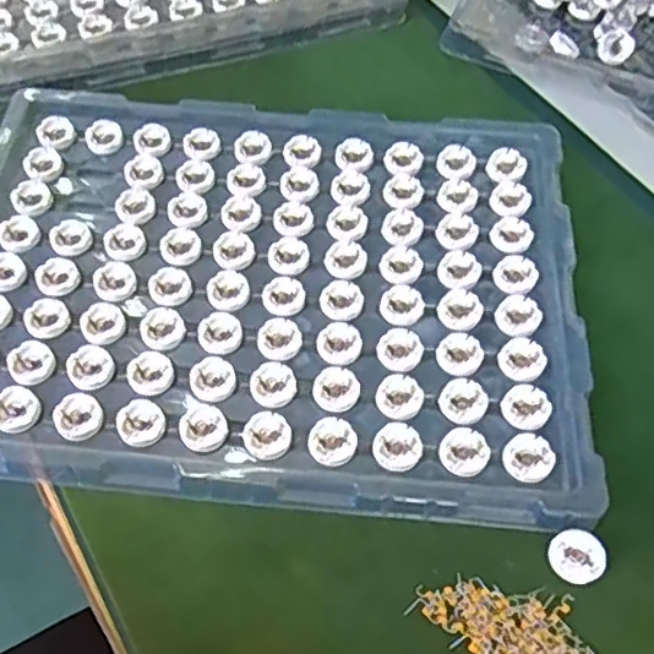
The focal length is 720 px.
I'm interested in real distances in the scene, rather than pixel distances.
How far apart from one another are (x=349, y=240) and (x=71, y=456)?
195mm

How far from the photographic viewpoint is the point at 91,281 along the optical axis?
39.5cm

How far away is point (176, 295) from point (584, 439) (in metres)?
0.22

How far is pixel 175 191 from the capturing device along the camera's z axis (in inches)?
17.14

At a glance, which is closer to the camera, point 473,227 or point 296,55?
point 473,227

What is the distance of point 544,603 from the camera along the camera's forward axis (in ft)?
1.04

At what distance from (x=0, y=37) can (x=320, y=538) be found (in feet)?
1.29

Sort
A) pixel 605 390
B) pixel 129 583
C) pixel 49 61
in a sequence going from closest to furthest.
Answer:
pixel 129 583 → pixel 605 390 → pixel 49 61

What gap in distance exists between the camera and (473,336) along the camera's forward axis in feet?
1.27

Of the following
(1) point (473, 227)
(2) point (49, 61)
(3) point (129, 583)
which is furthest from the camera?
(2) point (49, 61)

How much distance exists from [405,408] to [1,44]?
0.36 m

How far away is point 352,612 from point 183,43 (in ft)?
1.27

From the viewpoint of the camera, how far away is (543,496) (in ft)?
1.11

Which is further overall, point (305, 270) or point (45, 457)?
point (305, 270)

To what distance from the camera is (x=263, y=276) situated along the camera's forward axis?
0.40 m

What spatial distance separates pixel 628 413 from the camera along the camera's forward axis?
1.236 feet

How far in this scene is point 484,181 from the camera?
453mm

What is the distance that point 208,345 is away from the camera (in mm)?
375

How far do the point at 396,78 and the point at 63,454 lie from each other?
354 mm

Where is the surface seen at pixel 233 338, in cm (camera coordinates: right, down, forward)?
(-5.0, 0.6, 37.8)

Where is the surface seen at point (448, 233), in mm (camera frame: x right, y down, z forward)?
(70, -53, 426)

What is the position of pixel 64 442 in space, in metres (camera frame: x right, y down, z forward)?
(-0.125, 0.055, 0.334)
